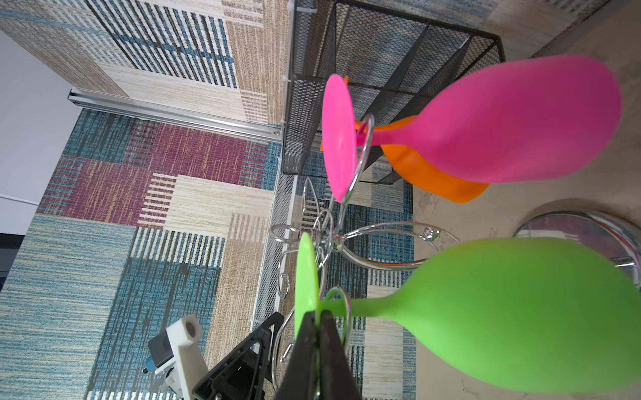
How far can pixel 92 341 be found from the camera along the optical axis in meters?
0.49

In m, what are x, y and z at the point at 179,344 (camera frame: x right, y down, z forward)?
(-0.159, 0.159, 0.260)

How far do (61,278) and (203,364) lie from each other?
0.49 m

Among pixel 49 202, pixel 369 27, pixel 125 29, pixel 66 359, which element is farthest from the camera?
pixel 49 202

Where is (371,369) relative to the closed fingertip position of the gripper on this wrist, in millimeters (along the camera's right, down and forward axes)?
(142, 368, 490)

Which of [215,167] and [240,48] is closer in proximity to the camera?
[240,48]

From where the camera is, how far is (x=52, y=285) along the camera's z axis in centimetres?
49.9

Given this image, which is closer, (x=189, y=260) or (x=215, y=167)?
(x=189, y=260)

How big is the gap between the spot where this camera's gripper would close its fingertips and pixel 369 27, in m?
0.42

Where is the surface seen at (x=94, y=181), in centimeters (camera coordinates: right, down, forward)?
(-56.0, -3.8, 56.6)

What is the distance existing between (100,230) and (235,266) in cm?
32.7

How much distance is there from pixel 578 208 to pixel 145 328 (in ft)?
2.62

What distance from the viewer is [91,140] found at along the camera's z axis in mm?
589

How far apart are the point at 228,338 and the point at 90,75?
0.67 metres

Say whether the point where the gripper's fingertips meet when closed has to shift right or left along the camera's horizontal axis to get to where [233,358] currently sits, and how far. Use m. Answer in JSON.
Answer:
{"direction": "left", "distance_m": 0.085}

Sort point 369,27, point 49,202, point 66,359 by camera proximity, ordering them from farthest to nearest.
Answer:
point 49,202, point 66,359, point 369,27

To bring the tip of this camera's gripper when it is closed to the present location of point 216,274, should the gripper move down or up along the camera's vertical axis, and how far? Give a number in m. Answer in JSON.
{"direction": "down", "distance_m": 0.132}

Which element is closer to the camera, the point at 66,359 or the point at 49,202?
the point at 66,359

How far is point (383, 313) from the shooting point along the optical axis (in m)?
0.10

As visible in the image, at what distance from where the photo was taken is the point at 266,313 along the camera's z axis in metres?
0.54

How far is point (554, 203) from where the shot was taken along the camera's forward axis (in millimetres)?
305

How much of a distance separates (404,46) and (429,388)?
2.112 feet

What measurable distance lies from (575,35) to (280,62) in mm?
455

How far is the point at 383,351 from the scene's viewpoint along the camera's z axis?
60.0 cm

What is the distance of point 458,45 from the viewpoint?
1.157ft

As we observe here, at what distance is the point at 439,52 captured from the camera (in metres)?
0.38

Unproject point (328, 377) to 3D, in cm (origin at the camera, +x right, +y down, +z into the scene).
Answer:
(0.3, 4.7, 6.2)
